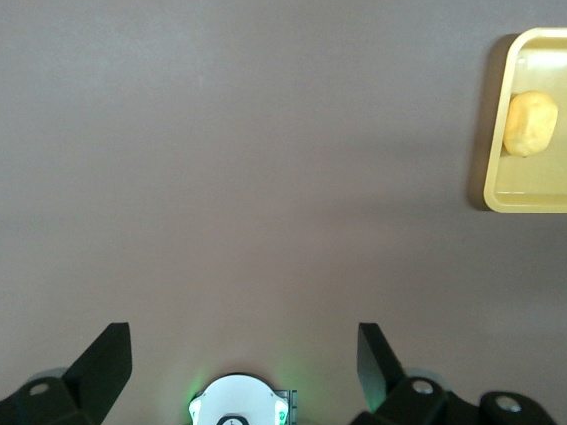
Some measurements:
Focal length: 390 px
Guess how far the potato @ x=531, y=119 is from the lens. Roughly 21 inches from the viewpoint.
